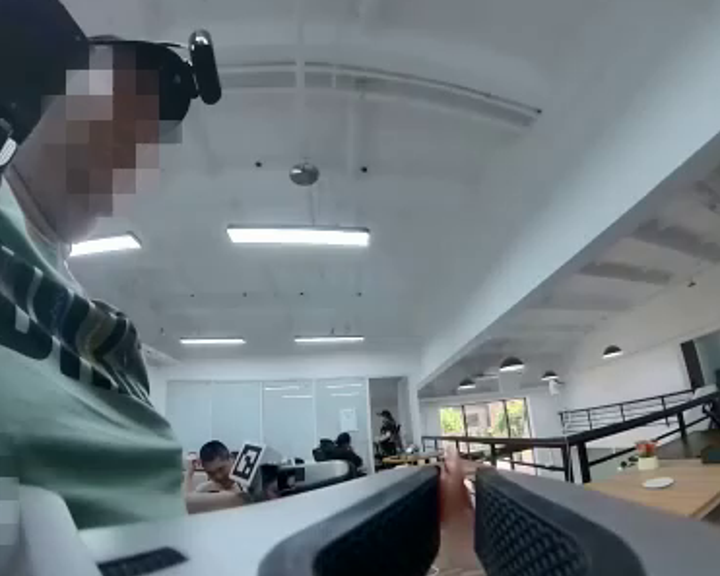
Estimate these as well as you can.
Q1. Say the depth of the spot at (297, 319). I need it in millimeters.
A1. 6555mm from the camera.

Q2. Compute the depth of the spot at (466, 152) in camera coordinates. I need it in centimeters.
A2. 266.0cm from the camera.

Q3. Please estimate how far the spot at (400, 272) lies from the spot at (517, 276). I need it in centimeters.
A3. About 269.3cm apart.

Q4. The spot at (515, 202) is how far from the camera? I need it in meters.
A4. I'd say 2.302m.

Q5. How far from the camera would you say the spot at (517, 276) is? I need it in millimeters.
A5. Its depth is about 2228mm.

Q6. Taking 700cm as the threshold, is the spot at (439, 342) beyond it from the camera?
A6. no

